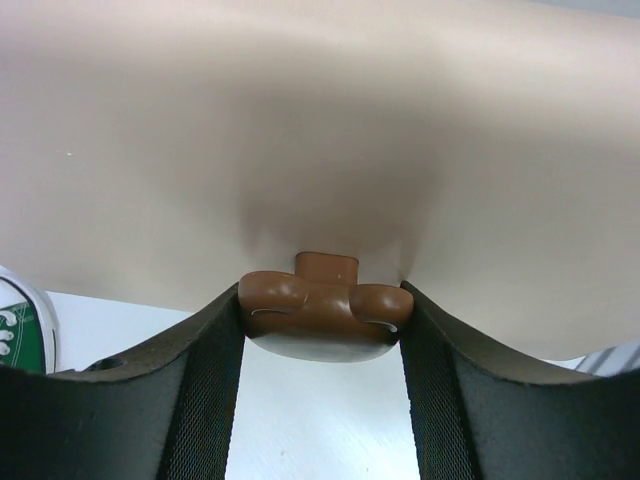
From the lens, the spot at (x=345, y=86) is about 8.6 cm away.
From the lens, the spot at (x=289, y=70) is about 8.4 cm away.
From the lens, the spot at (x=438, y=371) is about 9.1 cm away.
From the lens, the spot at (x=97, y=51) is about 8.3 cm away.
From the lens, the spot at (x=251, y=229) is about 13.4 cm away.
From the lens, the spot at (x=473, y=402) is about 6.9 cm away.
